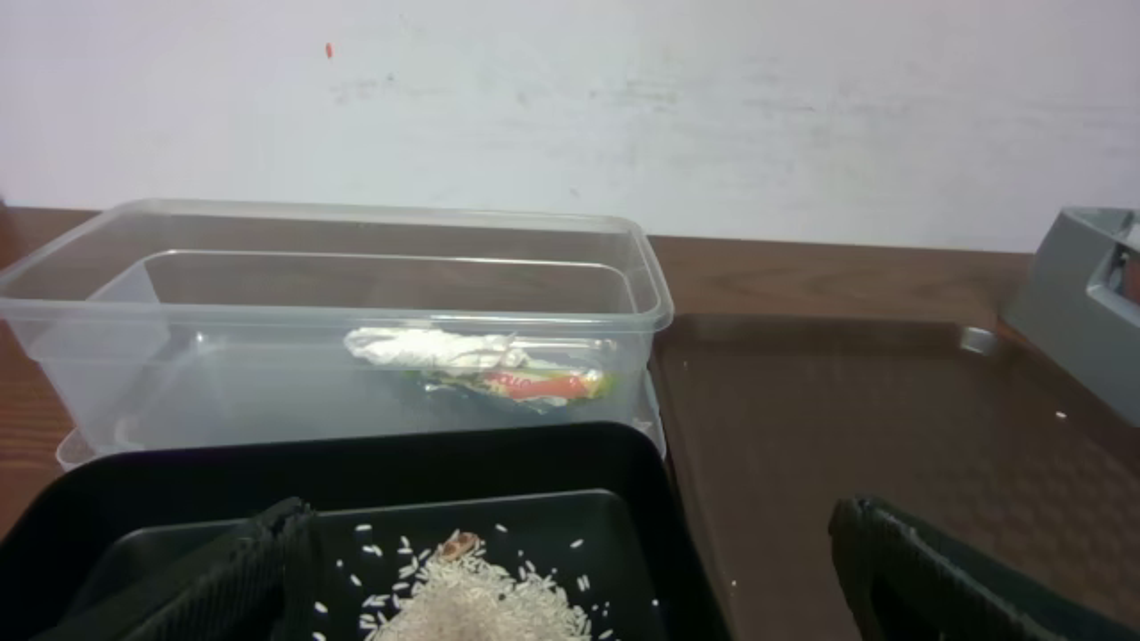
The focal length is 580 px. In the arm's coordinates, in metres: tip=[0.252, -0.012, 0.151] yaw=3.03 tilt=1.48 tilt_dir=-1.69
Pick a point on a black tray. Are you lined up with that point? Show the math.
Black tray: at (216, 479)
Where the gripper would land if lowered straight down: below the image
Error right in the image ≈ -0.159 m
Error up in the image ≈ 0.131 m
Image right, in the arm's axes = (cos(yaw), sin(yaw)) = (cos(3.03), sin(3.03)) = (-0.994, 0.111)
Image up, in the arm's axes = (-sin(yaw), cos(yaw)) = (-0.111, -0.994)
Move = error right * image right + error up * image up = -0.159 * (-0.994, 0.111) + 0.131 * (-0.111, -0.994) = (0.144, -0.148) m
New position = tip + move = (0.252, -0.012) + (0.144, -0.148) = (0.396, -0.160) m
Length of the move = sqrt(0.144^2 + (-0.148)^2) = 0.206 m
Lined up (within 0.02 m)? 0.206 >= 0.02, so no
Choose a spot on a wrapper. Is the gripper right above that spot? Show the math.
Wrapper: at (467, 362)
Where the gripper would land if lowered straight down: below the image
Error right in the image ≈ -0.044 m
Error up in the image ≈ 0.168 m
Image right, in the arm's axes = (cos(yaw), sin(yaw)) = (cos(3.03), sin(3.03)) = (-0.994, 0.111)
Image up, in the arm's axes = (-sin(yaw), cos(yaw)) = (-0.111, -0.994)
Move = error right * image right + error up * image up = -0.044 * (-0.994, 0.111) + 0.168 * (-0.111, -0.994) = (0.025, -0.172) m
New position = tip + move = (0.252, -0.012) + (0.025, -0.172) = (0.277, -0.184) m
Length of the move = sqrt(0.025^2 + (-0.172)^2) = 0.174 m
Lined up (within 0.02 m)? 0.174 >= 0.02, so no
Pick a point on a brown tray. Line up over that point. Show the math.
Brown tray: at (838, 419)
Where the gripper would land if lowered straight down: below the image
Error right in the image ≈ 0.186 m
Error up in the image ≈ 0.224 m
Image right, in the arm's axes = (cos(yaw), sin(yaw)) = (cos(3.03), sin(3.03)) = (-0.994, 0.111)
Image up, in the arm's axes = (-sin(yaw), cos(yaw)) = (-0.111, -0.994)
Move = error right * image right + error up * image up = 0.186 * (-0.994, 0.111) + 0.224 * (-0.111, -0.994) = (-0.210, -0.202) m
New position = tip + move = (0.252, -0.012) + (-0.210, -0.202) = (0.042, -0.214) m
Length of the move = sqrt((-0.210)^2 + (-0.202)^2) = 0.291 m
Lined up to begin with (within 0.02 m)? 0.291 >= 0.02, so no
